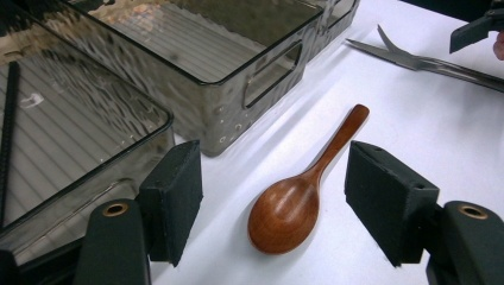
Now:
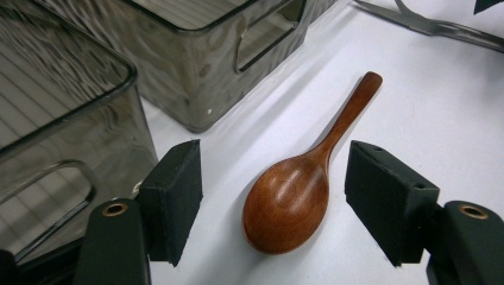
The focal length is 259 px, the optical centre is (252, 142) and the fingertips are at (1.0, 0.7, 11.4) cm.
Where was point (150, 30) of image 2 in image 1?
[179, 81]
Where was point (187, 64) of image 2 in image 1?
[206, 106]
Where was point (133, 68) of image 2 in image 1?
[171, 114]
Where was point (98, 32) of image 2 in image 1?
[136, 79]
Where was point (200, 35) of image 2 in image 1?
[216, 86]
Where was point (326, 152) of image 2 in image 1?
[317, 173]
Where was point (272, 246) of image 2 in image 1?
[271, 248]
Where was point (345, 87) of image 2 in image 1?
[337, 117]
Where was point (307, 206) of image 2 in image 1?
[301, 218]
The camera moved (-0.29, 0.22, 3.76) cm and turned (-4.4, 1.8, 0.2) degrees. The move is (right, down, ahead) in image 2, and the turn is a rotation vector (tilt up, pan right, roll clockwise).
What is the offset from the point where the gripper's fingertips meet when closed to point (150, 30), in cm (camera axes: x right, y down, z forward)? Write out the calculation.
Match in image 1: (179, 81)
Lens distortion: small
Corrected for the turn = (179, 81) rotated by (4.4, -1.8, -0.2) degrees = (168, 59)
Shift in y = 59 - 30 = 29 px
Pixels from centre = 59 - 142 = -83 px
Depth = (focal length * move down - pixels from centre * move ahead) / shift = (259 * 0.22 - (-83) * 3.76) / 29 = (56.98 - (-312.08)) / 29 = 369.06 / 29 = 12.7 cm
Right of the camera = (x - centre x) * depth / focal length = (150 - 252) * 12.7 / 259 = -5.0 cm
Down from the camera = (y - centre y) * depth / focal length = (30 - 142) * 12.7 / 259 = -5.5 cm
From the fingertips = (right, down, depth) - fingertips = (-5.0, -5.5, 12.7) - (1.0, 0.7, 11.4) = (-6.0, -6.2, 1.3) cm
Between the fingers? no
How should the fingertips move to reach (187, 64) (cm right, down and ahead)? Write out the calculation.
Match in image 1: (206, 106)
Lens distortion: small
Corrected for the turn = (206, 106) rotated by (4.4, -1.8, -0.2) degrees = (197, 85)
Shift in y = 85 - 64 = 21 px
Pixels from centre = 85 - 142 = -57 px
Depth = (focal length * move down - pixels from centre * move ahead) / shift = (259 * 0.22 - (-57) * 3.76) / 21 = (56.98 - (-214.32)) / 21 = 271.3 / 21 = 12.9 cm
Right of the camera = (x - centre x) * depth / focal length = (187 - 252) * 12.9 / 259 = -3.2 cm
Down from the camera = (y - centre y) * depth / focal length = (64 - 142) * 12.9 / 259 = -3.9 cm
From the fingertips = (right, down, depth) - fingertips = (-3.2, -3.9, 12.9) - (1.0, 0.7, 11.4) = (-4.2, -4.6, 1.5) cm
Between the fingers? no
